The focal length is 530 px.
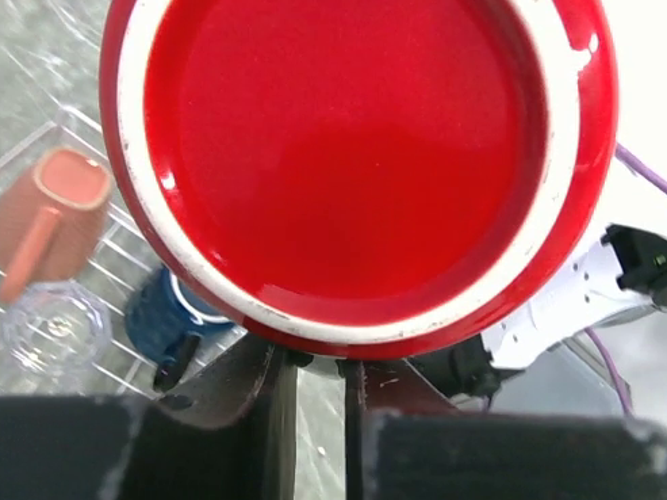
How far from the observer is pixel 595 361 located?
1026 mm

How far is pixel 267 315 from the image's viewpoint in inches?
3.46

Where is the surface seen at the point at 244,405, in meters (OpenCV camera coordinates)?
(-0.012, 0.022, 0.075)

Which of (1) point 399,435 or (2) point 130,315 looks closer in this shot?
(1) point 399,435

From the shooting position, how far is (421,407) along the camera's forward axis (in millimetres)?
74

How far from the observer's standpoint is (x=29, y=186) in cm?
37.4

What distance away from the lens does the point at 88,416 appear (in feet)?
0.11

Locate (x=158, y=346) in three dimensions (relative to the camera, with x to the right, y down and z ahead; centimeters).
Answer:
(-15.0, 8.2, 45.9)

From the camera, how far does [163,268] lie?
0.43 meters

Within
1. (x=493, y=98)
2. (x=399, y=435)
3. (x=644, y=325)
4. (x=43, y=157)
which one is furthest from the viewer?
(x=644, y=325)

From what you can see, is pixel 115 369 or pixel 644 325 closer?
pixel 115 369

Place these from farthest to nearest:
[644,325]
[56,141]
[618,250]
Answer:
1. [644,325]
2. [56,141]
3. [618,250]

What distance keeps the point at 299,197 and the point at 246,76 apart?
1.9 cm

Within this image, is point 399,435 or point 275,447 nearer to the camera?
point 399,435

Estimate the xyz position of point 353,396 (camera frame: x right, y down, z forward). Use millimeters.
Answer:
(3, 22, 81)

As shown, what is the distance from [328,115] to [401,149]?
1.2 centimetres

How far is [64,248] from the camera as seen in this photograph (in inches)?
15.98

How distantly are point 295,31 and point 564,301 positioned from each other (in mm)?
499

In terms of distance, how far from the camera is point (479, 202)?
7.8 centimetres

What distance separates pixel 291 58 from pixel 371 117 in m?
0.01

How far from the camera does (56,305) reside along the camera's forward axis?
1.185ft

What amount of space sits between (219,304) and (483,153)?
50 millimetres
